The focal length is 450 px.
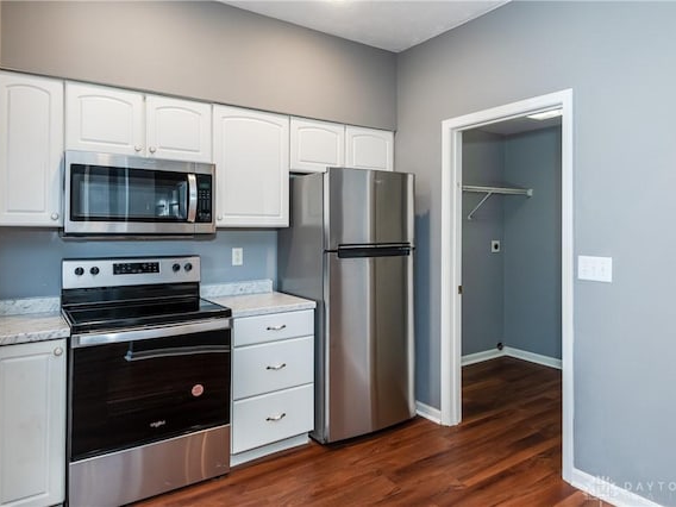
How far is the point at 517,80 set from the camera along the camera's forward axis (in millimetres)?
2649

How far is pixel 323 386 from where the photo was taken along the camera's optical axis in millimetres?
2777

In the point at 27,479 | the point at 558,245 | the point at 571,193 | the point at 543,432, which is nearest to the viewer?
the point at 27,479

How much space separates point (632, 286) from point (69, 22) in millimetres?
3092

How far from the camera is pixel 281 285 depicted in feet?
10.4

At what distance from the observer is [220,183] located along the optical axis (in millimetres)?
2711

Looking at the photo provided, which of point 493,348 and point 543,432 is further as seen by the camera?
point 493,348

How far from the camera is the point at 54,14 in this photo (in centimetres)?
223

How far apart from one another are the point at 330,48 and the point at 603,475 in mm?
3091

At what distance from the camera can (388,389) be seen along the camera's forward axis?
9.82ft

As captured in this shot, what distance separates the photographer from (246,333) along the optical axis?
2537mm

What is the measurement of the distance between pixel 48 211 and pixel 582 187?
8.91 feet

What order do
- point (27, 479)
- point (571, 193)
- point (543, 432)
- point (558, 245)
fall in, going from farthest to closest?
point (558, 245) > point (543, 432) > point (571, 193) > point (27, 479)

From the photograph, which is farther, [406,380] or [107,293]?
[406,380]

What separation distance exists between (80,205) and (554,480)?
2861 millimetres

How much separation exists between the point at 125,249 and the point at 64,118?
2.53 ft

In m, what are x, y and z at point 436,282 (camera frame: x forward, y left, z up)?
(3.17, -0.70, -0.21)

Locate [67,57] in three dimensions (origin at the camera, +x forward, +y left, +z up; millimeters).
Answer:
(2258, 1380, 998)

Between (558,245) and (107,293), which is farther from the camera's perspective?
(558,245)

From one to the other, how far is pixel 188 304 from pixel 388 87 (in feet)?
7.31

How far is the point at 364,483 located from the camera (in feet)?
7.80

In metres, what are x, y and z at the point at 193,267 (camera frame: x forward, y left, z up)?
(2.78, 0.90, -0.09)

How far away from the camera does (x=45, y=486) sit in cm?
199
